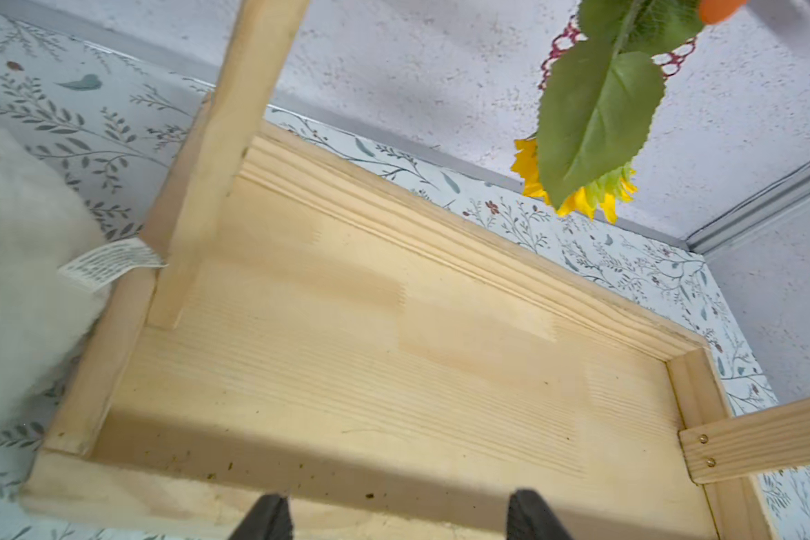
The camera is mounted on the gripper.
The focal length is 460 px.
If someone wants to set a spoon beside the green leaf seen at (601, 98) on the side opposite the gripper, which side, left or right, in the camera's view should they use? right
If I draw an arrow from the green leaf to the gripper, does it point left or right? left
